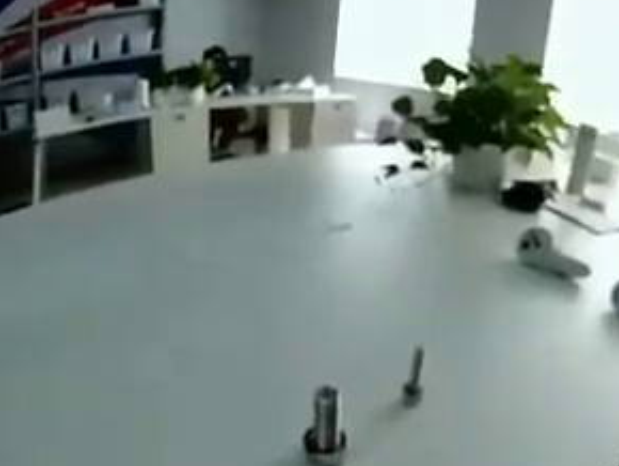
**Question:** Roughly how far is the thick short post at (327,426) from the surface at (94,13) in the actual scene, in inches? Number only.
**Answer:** 223.4

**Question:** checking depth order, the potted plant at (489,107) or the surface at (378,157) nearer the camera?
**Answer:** potted plant at (489,107)

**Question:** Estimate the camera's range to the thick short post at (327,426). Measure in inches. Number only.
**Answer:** 12.1

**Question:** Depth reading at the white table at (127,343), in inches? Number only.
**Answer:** 18.6

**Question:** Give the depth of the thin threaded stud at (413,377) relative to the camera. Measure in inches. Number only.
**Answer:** 15.2

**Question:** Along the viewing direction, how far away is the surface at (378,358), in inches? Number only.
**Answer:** 17.6

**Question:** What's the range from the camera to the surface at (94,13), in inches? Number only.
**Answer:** 176.9

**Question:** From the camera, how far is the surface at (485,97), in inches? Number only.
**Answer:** 38.0

